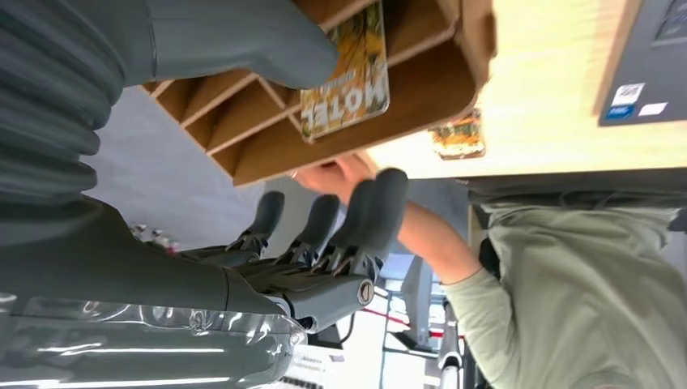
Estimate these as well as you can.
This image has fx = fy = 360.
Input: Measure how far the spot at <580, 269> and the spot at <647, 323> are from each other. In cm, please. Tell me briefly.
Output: Around 11.3 cm, point to point.
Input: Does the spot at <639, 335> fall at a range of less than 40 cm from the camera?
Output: no
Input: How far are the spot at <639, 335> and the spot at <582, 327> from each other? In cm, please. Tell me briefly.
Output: Close to 7.4 cm.
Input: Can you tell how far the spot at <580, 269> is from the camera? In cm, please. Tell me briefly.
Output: 61.8 cm or so.
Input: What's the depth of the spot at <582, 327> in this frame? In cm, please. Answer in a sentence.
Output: The depth is 57.5 cm.
